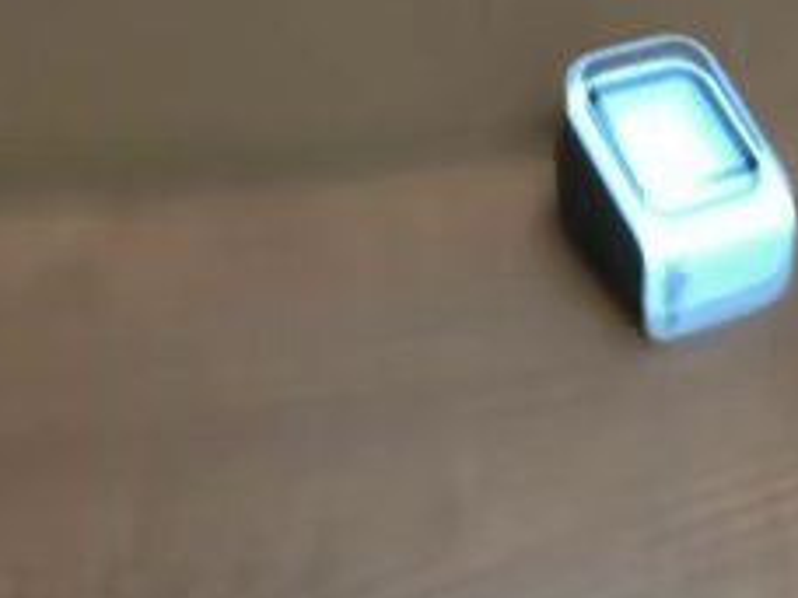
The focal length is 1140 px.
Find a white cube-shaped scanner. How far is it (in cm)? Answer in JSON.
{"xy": [666, 166], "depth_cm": 56.1}
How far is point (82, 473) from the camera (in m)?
0.52
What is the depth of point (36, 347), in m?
0.57
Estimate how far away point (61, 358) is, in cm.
56.5
